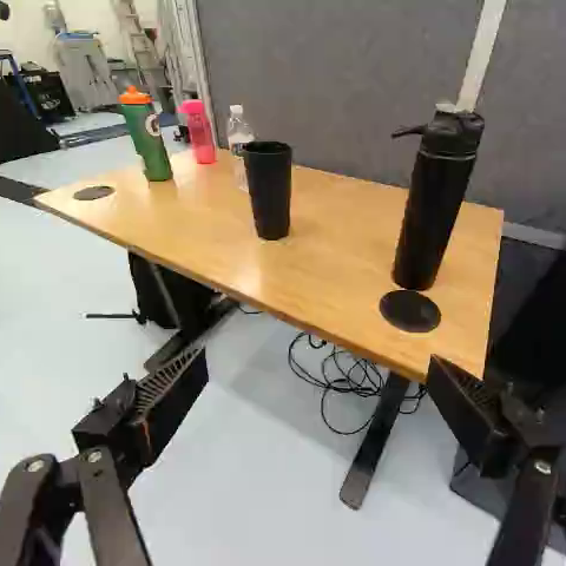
Need to know the nearer one: the long grey fabric partition located at [329, 70] or the light-wood desk located at [211, 254].
The light-wood desk is closest.
What's the actual width across the black tapered tumbler located at [268, 196]? Measure in cm.
I'd put it at 8 centimeters.
Who is nearer to the camera, the green bottle located at [146, 139] or the round black disc located at [409, 310]?
Should be the round black disc.
I'd like to know the width of the round black disc located at [409, 310]. Measure in cm.
It's about 9 centimeters across.
Out of the pink bottle located at [201, 133] and the tall black flask located at [436, 206], which one is the farther away?
It would be the pink bottle.
